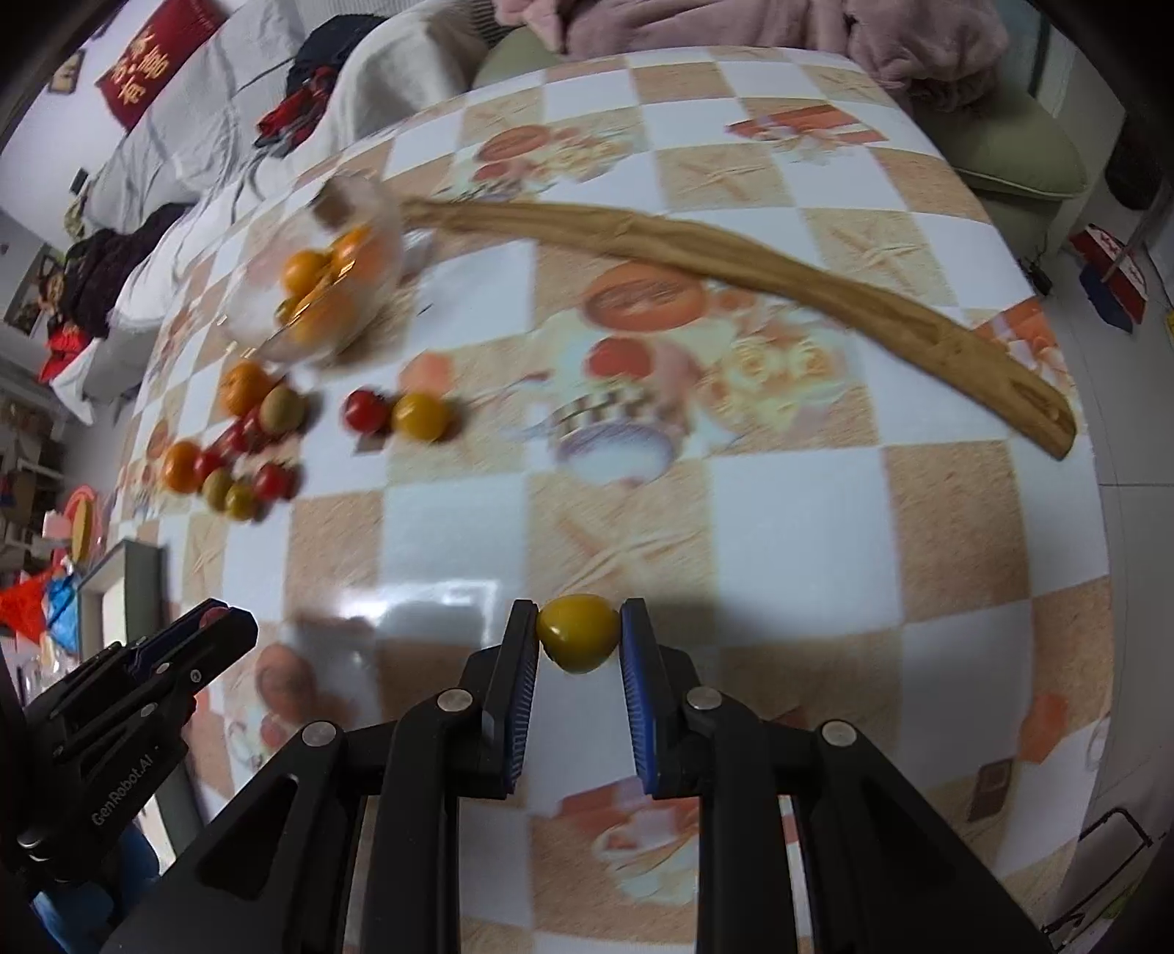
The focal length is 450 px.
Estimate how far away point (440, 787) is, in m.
0.056
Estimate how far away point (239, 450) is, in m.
0.211
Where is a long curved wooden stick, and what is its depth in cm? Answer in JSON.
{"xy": [910, 329], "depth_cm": 12.9}
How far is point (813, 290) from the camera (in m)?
0.143
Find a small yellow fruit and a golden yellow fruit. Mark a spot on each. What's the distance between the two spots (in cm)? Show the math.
Small yellow fruit: pixel (577, 627), depth ~ 11.1 cm
Golden yellow fruit: pixel (417, 415), depth ~ 16.8 cm
Gap across the image ~ 9.0 cm
Depth gap = 16.8 - 11.1 = 5.7 cm
Straight-line distance = sqrt(gap across the image**2 + depth gap**2) = sqrt(9.0**2 + 5.7**2) = 10.7 cm
